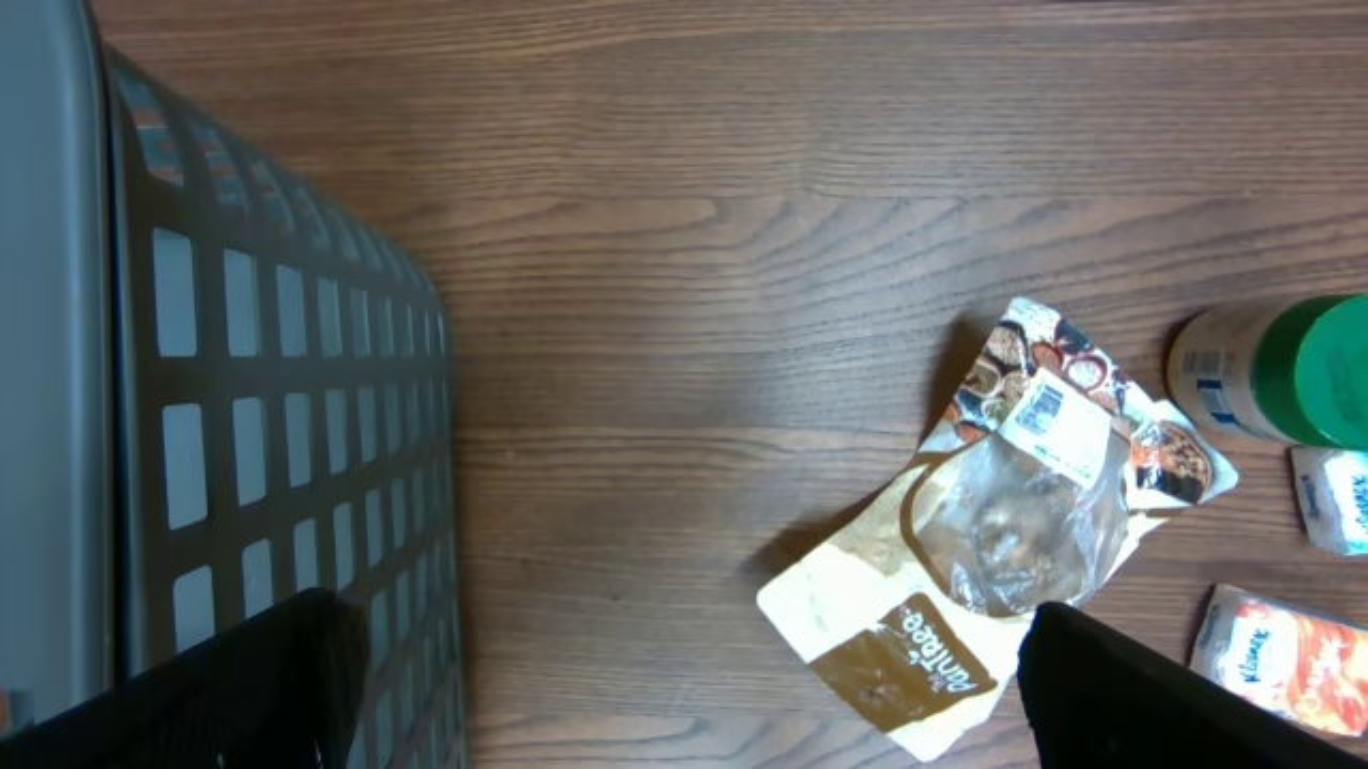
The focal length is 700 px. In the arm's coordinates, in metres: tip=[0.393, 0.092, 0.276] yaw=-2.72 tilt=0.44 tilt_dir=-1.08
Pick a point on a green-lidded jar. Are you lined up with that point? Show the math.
Green-lidded jar: pixel (1270, 353)
Going straight down, the gripper lands at: (701, 441)
Error right in the picture ~ 0.244 m
Error up in the picture ~ 0.047 m
Picture right, in the arm's axes = (cos(yaw), sin(yaw)) = (cos(-2.72), sin(-2.72)) = (-0.912, -0.409)
Picture up, in the arm's axes = (-sin(yaw), cos(yaw)) = (0.409, -0.912)
Move = error right * picture right + error up * picture up = 0.244 * (-0.912, -0.409) + 0.047 * (0.409, -0.912) = (-0.203, -0.143) m
Goal = tip + move = (0.393, 0.092) + (-0.203, -0.143) = (0.190, -0.051) m
Distance to move = sqrt((-0.203)**2 + (-0.143)**2) = 0.248 m
Lined up (within 0.02 m)? 0.248 >= 0.02, so no
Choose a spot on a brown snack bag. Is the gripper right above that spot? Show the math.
Brown snack bag: pixel (1009, 520)
Going straight down, the gripper lands at: (701, 441)
Error right in the picture ~ 0.156 m
Error up in the picture ~ -0.036 m
Picture right, in the arm's axes = (cos(yaw), sin(yaw)) = (cos(-2.72), sin(-2.72)) = (-0.912, -0.409)
Picture up, in the arm's axes = (-sin(yaw), cos(yaw)) = (0.409, -0.912)
Move = error right * picture right + error up * picture up = 0.156 * (-0.912, -0.409) + (-0.036) * (0.409, -0.912) = (-0.157, -0.031) m
Goal = tip + move = (0.393, 0.092) + (-0.157, -0.031) = (0.236, 0.061) m
Distance to move = sqrt((-0.157)**2 + (-0.031)**2) = 0.160 m
Lined up (within 0.02 m)? 0.160 >= 0.02, so no
